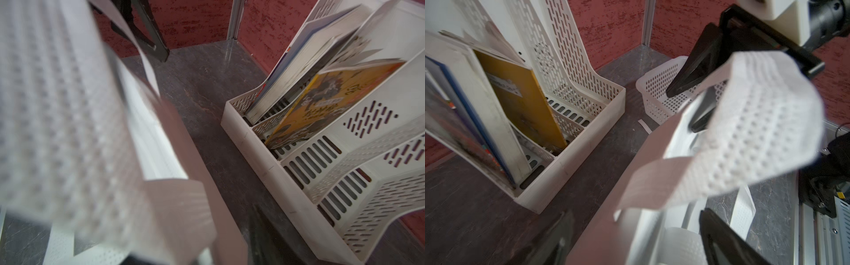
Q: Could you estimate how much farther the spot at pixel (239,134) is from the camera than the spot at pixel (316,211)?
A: Just about 0.109 metres.
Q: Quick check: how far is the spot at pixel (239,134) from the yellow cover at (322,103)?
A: That's roughly 0.162 metres.
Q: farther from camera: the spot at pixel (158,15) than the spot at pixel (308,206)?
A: yes
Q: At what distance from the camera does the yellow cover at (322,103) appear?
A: About 0.248 metres from the camera.
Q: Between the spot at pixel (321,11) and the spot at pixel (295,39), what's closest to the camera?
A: the spot at pixel (295,39)
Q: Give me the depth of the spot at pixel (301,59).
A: About 0.245 metres from the camera.
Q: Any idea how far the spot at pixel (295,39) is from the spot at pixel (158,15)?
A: That's roughly 0.494 metres.
